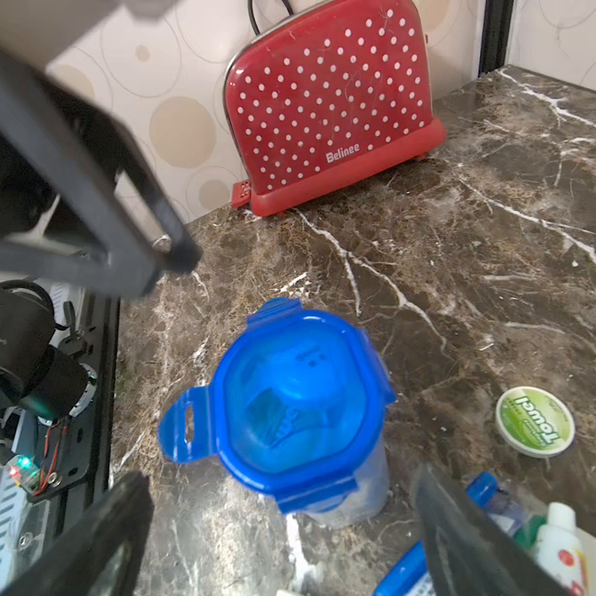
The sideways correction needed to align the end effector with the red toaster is 5.1 centimetres right.
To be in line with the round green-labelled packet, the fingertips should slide 17.9 centimetres right.
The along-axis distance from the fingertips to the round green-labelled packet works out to 11.7 centimetres.
